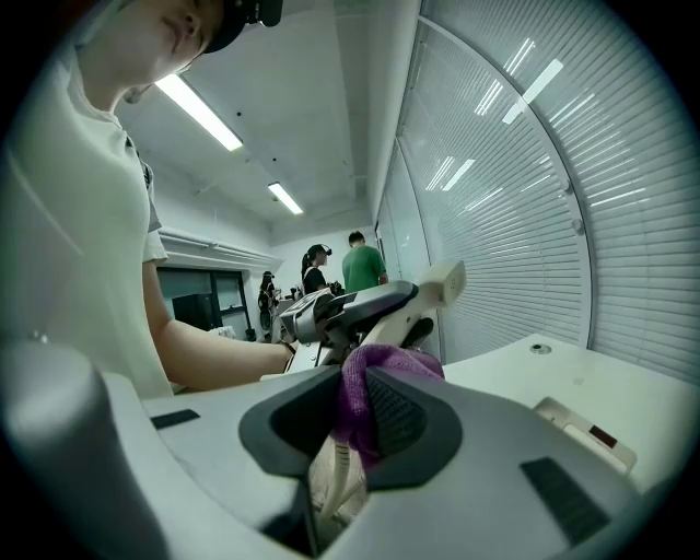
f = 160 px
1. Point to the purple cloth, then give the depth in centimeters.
column 357, row 387, 9.3 centimetres
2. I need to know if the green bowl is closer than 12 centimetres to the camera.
Not in frame
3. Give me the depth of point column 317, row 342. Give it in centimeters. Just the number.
16.5
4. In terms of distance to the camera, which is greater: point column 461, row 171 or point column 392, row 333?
point column 461, row 171
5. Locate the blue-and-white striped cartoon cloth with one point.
Can't see any blue-and-white striped cartoon cloth
